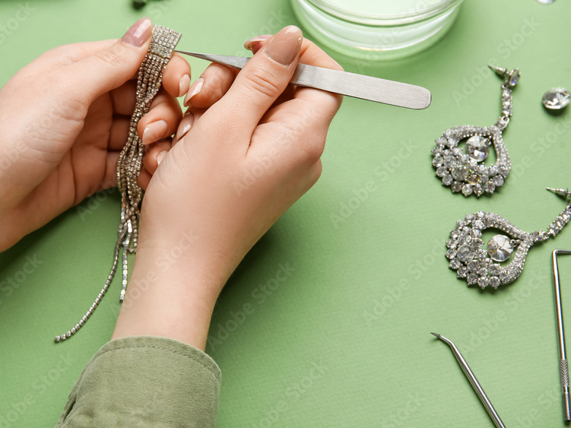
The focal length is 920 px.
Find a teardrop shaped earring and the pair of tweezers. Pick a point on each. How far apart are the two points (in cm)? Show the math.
Teardrop shaped earring: at (477, 149), depth ~ 43.5 cm
Pair of tweezers: at (341, 84), depth ~ 39.6 cm
Difference in the image plane ~ 7.6 cm
Depth difference = 43.5 - 39.6 = 3.9 cm
Distance = sqrt(difference in the image plane**2 + depth difference**2) = sqrt(7.6**2 + 3.9**2) = 8.5 cm
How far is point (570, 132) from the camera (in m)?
0.44
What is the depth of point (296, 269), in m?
0.42
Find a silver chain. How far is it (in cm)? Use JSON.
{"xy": [133, 162], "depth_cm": 42.4}
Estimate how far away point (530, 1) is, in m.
0.46
